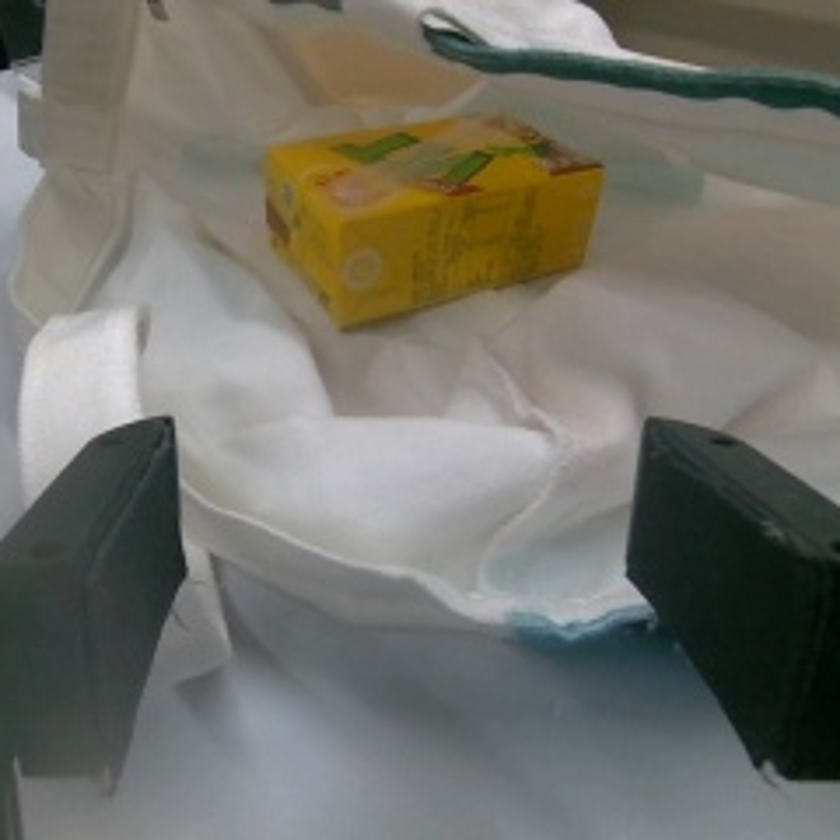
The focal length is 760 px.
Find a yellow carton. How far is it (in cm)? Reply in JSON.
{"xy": [435, 211], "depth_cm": 24.0}
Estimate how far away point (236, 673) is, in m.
0.18
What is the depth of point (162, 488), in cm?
9.0
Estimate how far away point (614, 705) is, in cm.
16.5
